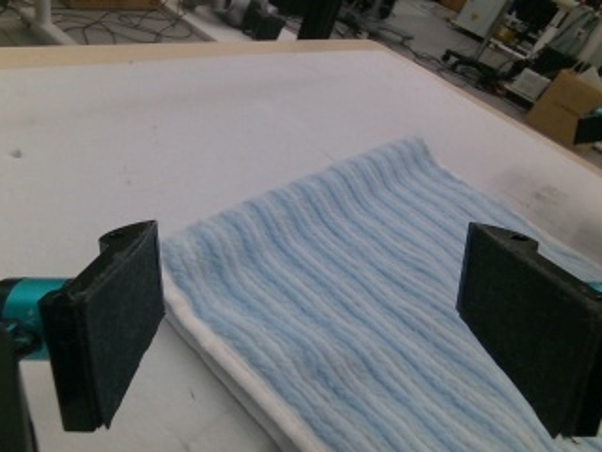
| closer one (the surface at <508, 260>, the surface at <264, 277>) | The surface at <508, 260> |
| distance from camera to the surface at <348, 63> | 50.5 cm |
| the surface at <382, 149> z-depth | 31.1 cm |
